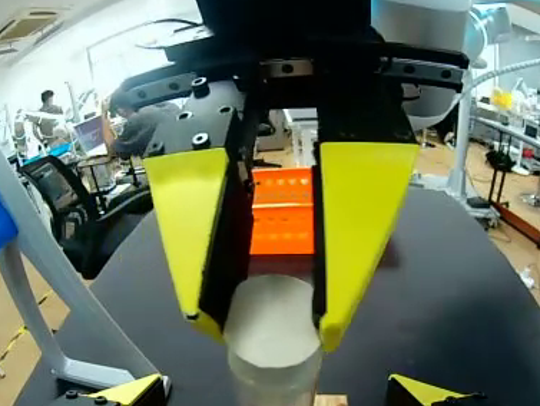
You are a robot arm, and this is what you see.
the point at (520, 270) camera distance (cm): 141
depth reading for the point at (380, 197) (cm): 8
Distance (the point at (228, 122), the point at (39, 301)) (cm): 228
measured depth of the point at (434, 72) (cm): 10
deeper object, the point at (39, 301) vs the point at (470, 149): point at (470, 149)
